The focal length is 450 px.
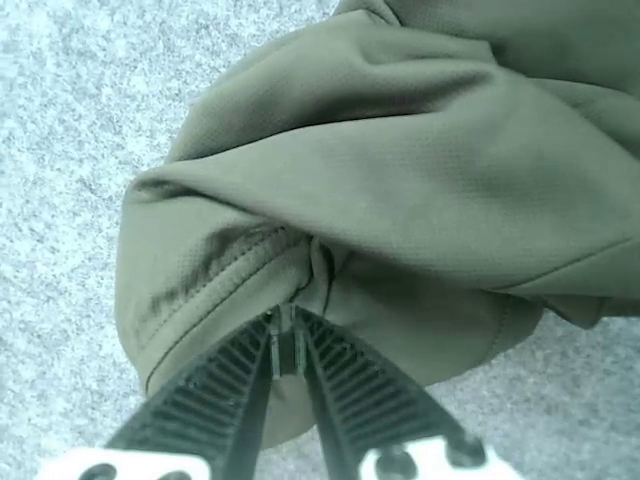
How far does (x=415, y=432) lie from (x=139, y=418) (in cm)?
5.7

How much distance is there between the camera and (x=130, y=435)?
91 millimetres

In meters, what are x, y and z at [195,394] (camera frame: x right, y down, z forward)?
(-0.026, 0.035, 0.102)

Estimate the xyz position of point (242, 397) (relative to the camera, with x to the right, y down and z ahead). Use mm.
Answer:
(-16, 36, 102)

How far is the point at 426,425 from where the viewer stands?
9.5 cm

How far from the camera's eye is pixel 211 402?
10.0cm

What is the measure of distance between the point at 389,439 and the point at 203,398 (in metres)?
0.041

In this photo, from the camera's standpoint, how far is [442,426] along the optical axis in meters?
0.094

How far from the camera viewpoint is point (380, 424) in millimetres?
95

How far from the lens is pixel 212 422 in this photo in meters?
0.094

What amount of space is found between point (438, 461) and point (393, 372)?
1.17 inches

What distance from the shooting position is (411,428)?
9.4 cm

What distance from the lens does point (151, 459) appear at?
79mm

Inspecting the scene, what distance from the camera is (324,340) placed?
0.121 metres

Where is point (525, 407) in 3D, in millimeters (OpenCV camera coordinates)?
(98, 78, 209)
